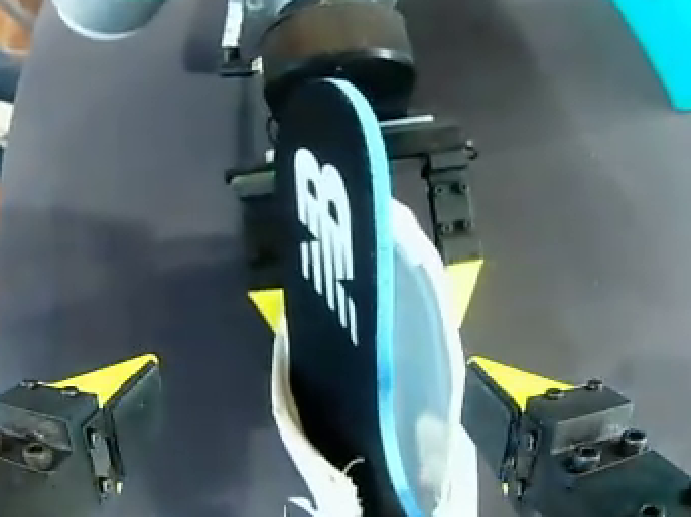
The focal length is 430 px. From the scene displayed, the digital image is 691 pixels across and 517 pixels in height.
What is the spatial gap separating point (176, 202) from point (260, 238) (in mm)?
117

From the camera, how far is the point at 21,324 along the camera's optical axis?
300mm

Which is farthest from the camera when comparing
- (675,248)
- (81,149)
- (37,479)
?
(81,149)

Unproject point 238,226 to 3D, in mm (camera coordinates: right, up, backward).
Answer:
(-74, 22, -287)

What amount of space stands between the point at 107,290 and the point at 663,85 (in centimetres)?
48.2

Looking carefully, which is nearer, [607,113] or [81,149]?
[607,113]

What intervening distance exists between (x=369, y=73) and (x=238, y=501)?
0.882 ft

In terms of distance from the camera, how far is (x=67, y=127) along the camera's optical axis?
1.108 ft

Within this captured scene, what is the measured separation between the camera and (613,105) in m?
0.26

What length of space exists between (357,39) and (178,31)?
11.26 inches

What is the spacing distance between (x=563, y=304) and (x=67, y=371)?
36.9 centimetres

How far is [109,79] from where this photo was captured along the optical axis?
1.119 ft

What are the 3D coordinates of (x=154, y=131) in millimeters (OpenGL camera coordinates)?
(-159, 104, -317)

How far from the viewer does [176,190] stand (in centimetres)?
30.2

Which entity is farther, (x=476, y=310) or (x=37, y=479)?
(x=476, y=310)

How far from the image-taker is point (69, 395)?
2.88 inches

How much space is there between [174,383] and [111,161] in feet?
0.64

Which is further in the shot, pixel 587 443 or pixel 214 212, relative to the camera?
pixel 214 212

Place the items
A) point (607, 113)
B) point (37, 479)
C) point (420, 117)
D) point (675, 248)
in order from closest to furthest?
point (37, 479)
point (420, 117)
point (675, 248)
point (607, 113)

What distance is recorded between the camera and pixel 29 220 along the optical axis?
322 mm

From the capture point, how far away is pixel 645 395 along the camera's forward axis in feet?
0.73

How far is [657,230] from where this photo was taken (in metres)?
0.24

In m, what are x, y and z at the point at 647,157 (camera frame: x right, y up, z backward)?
(0.228, 0.067, -0.251)
